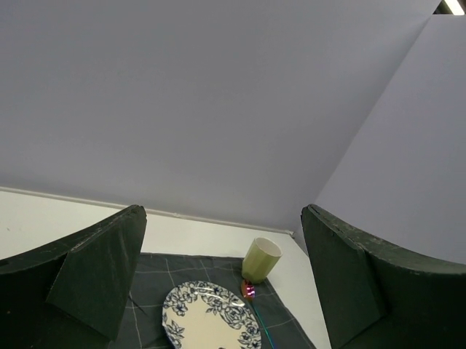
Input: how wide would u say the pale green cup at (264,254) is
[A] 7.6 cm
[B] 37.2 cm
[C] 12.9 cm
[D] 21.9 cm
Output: A
